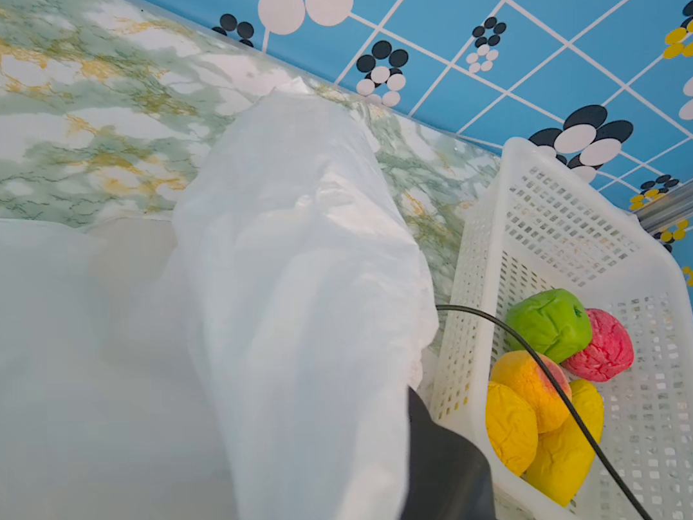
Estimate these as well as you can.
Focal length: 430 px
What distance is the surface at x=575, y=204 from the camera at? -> roughly 52.5 centimeters
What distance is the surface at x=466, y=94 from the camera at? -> roughly 60.5 centimeters
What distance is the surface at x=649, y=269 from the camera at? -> roughly 54.4 centimeters
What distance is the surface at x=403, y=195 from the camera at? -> roughly 51.9 centimeters
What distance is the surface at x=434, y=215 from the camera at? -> roughly 53.2 centimeters
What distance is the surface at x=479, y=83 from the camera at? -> roughly 59.0 centimeters
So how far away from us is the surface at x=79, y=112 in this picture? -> roughly 34.9 centimeters
